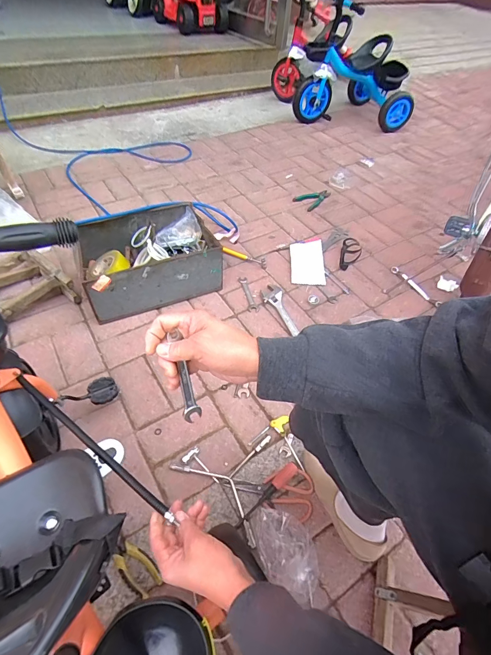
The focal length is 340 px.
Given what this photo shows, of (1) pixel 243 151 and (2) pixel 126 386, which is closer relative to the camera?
(2) pixel 126 386

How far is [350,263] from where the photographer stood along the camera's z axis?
3.993 ft

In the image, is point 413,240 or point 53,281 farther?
point 413,240

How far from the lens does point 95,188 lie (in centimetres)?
139.1

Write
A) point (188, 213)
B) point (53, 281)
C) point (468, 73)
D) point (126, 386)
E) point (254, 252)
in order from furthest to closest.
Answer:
point (468, 73), point (254, 252), point (188, 213), point (53, 281), point (126, 386)

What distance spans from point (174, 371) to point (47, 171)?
57.73 inches

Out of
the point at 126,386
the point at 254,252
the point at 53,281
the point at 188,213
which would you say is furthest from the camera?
the point at 254,252

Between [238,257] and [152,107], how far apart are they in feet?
4.041

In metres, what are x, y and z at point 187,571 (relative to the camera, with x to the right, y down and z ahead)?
(-0.066, 0.277, 0.388)

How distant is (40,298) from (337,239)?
40.46 inches

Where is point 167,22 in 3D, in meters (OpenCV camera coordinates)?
(-0.486, -1.897, 2.137)

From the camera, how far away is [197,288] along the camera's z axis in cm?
106.5

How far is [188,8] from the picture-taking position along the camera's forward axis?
197.1 cm

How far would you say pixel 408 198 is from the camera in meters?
1.478

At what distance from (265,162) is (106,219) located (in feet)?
2.955

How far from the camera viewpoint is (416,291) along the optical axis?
1.134m

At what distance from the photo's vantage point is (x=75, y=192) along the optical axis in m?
1.349

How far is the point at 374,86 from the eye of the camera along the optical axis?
1795 millimetres

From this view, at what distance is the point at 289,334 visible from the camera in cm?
102.4

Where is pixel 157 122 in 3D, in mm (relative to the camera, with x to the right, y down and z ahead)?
(-455, -1060, 1772)

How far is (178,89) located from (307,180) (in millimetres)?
955

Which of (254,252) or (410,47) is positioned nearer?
(254,252)

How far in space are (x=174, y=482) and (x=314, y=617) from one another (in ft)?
1.587
